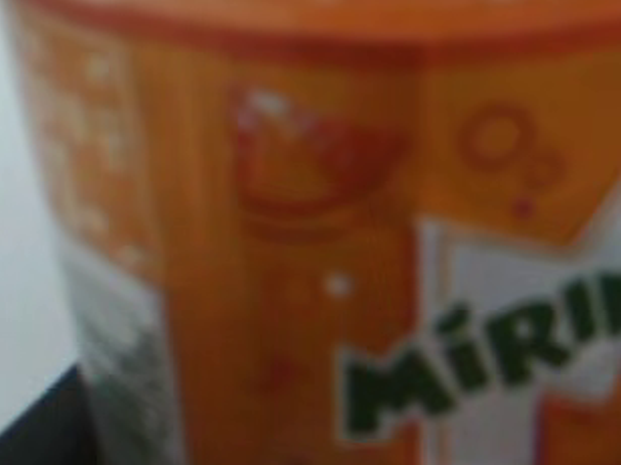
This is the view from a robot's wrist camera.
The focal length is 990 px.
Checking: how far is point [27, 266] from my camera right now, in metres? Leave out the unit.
0.288
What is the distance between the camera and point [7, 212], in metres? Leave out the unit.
0.306
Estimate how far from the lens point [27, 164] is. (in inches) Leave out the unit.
12.8
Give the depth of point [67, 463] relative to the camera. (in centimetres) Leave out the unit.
9.6
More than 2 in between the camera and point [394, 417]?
Yes
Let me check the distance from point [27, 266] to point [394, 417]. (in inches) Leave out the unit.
9.0
